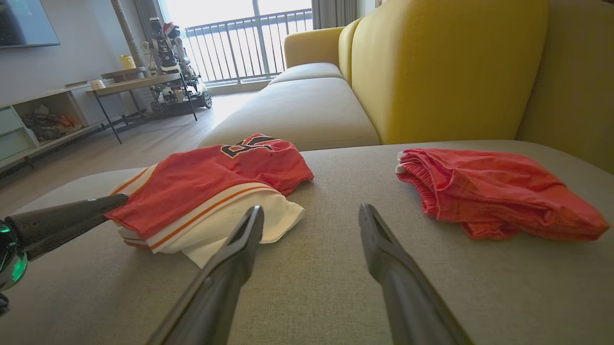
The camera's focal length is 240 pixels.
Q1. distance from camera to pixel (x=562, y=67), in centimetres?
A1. 44.1 cm

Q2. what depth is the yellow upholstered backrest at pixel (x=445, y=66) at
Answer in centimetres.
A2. 51.0 cm

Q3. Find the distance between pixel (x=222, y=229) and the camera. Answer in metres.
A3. 0.252 m

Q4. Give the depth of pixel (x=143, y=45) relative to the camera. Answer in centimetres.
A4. 264.3 cm

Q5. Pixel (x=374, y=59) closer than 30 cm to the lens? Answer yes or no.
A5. no

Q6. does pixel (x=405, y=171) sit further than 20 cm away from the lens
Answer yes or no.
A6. yes

